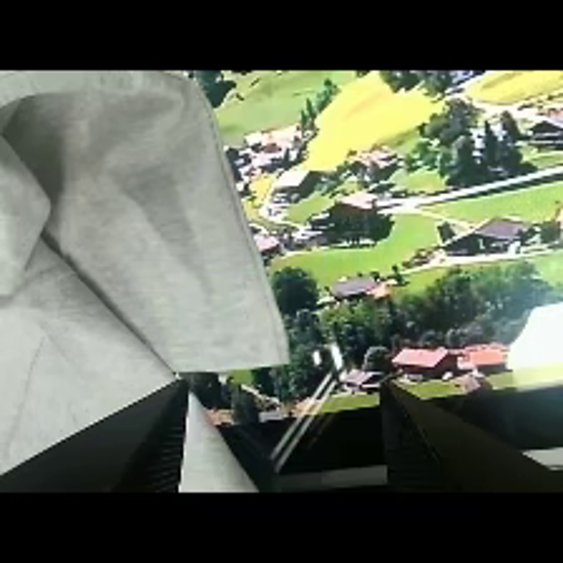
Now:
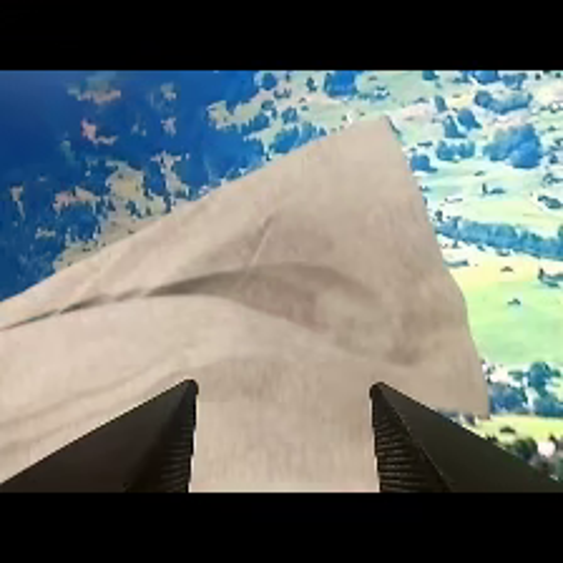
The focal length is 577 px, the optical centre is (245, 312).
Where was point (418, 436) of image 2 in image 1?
on the gripper
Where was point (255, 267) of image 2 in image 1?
out of view
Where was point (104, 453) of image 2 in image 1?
on the gripper
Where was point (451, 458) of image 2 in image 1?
on the gripper
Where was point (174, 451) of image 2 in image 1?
on the gripper
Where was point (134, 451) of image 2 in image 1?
on the gripper
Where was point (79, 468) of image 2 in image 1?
on the gripper
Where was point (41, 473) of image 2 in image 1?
on the gripper
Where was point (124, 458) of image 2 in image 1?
on the gripper
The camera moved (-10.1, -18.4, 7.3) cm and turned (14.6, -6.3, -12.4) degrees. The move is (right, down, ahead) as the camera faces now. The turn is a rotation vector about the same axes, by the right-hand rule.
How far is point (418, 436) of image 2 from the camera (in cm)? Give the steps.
Same point in image 1: it moves with the camera, so can't triangulate
Depth by eye ~ 13.0 cm
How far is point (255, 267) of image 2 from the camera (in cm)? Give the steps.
Same point in image 1: out of view, so can't triangulate
Depth by eye ~ 34.5 cm
